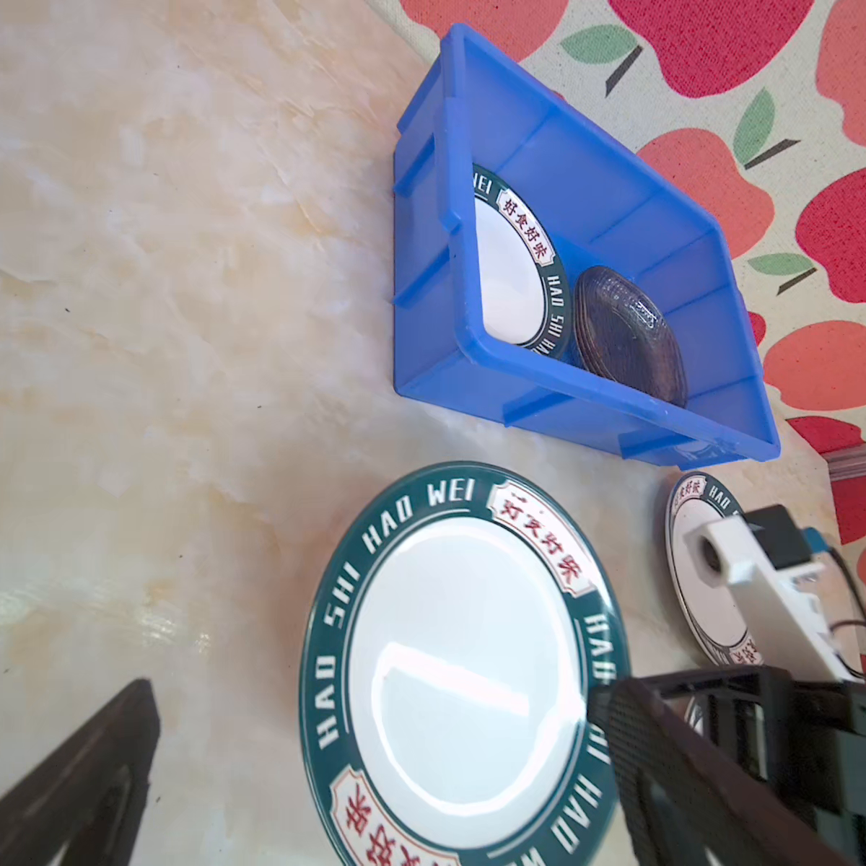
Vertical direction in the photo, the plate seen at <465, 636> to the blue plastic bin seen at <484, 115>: up.
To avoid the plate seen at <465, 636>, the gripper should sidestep left.
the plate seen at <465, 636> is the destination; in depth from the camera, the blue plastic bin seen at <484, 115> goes closer
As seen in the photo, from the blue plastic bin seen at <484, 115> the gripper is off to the left.
